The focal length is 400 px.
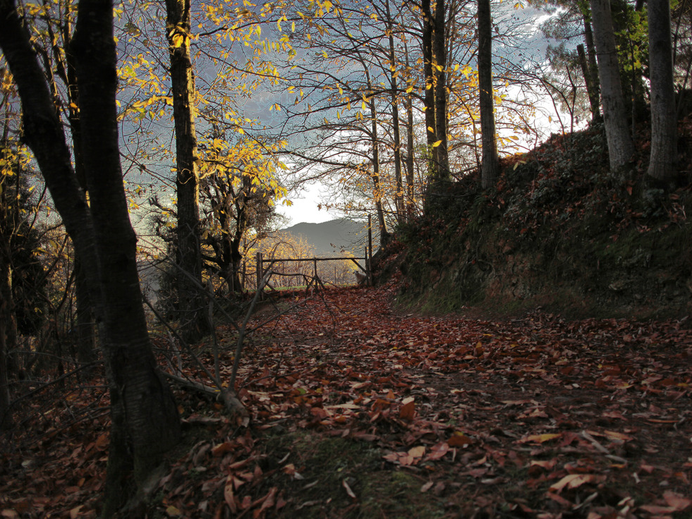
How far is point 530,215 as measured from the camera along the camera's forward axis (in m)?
8.13

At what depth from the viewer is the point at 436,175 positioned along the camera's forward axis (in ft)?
37.8

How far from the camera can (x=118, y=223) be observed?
8.83 ft

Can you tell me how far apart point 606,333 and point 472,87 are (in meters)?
7.03

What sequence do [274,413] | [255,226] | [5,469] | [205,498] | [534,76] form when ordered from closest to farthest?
[205,498] → [274,413] → [5,469] → [534,76] → [255,226]

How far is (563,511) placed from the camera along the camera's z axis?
1.79 meters

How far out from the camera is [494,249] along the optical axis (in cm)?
882

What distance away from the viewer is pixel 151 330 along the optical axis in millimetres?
4405

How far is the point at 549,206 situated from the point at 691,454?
6327 mm

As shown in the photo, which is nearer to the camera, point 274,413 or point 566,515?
point 566,515

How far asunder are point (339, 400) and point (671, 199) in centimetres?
594

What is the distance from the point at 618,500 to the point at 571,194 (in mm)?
6784

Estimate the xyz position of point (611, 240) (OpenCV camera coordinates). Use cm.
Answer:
(429, -31, 650)

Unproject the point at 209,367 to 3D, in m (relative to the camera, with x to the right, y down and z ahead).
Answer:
(-1.70, 1.34, 5.02)

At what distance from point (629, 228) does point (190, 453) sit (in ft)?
22.5

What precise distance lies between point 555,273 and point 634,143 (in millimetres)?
2606

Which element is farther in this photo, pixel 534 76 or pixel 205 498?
pixel 534 76

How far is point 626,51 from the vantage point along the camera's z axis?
8.31 m

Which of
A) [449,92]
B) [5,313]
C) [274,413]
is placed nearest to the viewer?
[274,413]

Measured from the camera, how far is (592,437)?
2.44 metres

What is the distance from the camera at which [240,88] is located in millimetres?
8510

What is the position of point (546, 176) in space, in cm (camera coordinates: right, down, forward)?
(406, -168, 816)

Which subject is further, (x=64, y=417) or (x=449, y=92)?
(x=449, y=92)
